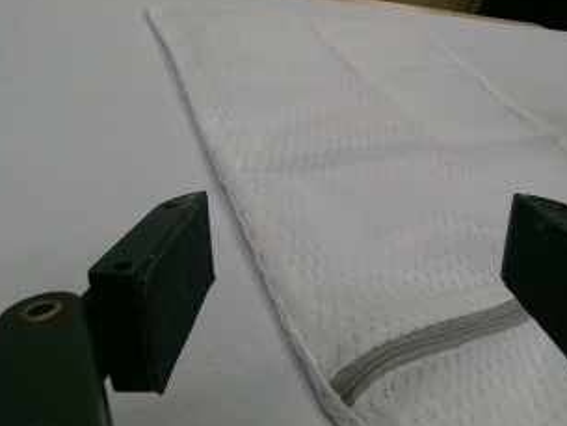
What's the distance from my viewpoint to the surface at (x=246, y=350)?
A. 158 mm
B. 96 mm
=> A. 158 mm
Estimate the distance from the camera to the surface at (x=69, y=86).
A. 55 mm
B. 530 mm
C. 249 mm
D. 117 mm
=> C. 249 mm
Tell me the distance from the viewpoint to the surface at (x=489, y=291).
A. 200 mm
B. 93 mm
C. 430 mm
=> A. 200 mm
Looking at this photo, what's the depth of the surface at (x=528, y=415)?
A. 96 mm
B. 159 mm
=> B. 159 mm
